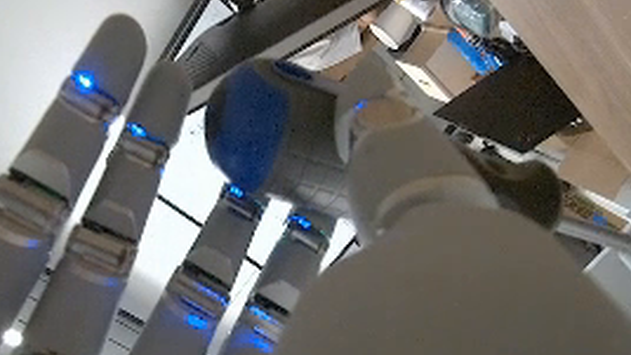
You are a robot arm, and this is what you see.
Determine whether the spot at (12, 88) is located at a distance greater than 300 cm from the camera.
no

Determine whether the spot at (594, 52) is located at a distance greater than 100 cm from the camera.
no

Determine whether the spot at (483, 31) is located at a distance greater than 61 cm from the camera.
yes

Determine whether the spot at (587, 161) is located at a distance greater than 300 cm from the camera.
no

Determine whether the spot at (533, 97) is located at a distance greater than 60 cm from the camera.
yes

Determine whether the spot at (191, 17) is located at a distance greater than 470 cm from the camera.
no

